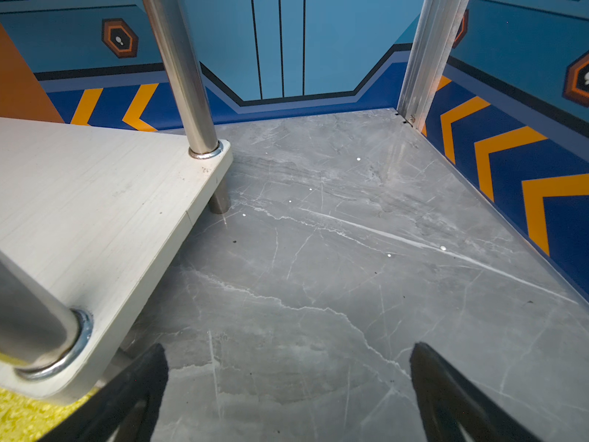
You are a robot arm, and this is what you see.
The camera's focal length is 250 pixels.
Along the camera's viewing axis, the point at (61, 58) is 0.334 m out.
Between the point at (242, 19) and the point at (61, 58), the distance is 0.261 m.
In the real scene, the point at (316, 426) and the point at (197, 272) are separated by 0.138 m, point to point.
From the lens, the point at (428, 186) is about 0.289 m away.
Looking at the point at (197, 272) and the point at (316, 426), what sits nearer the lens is the point at (316, 426).
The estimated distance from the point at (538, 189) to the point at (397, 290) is 0.218 m.
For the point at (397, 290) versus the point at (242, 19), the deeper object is the point at (242, 19).
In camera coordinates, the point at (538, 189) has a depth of 0.279 m.
